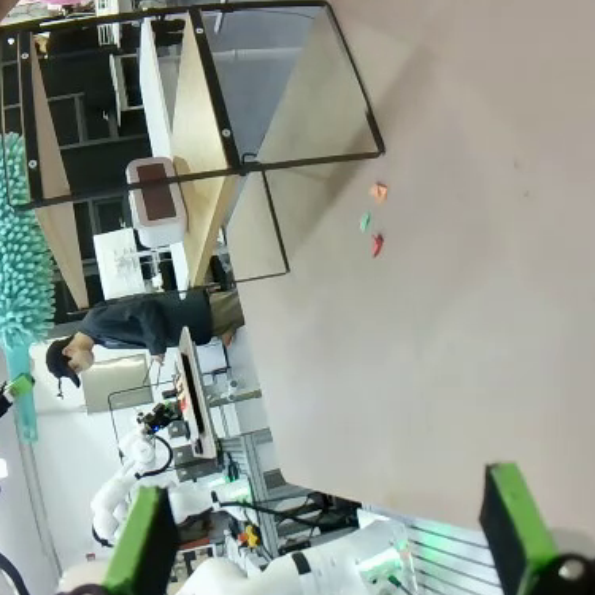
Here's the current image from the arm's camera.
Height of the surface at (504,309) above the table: 0.0 cm
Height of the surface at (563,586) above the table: 21.5 cm
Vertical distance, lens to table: 27.5 cm
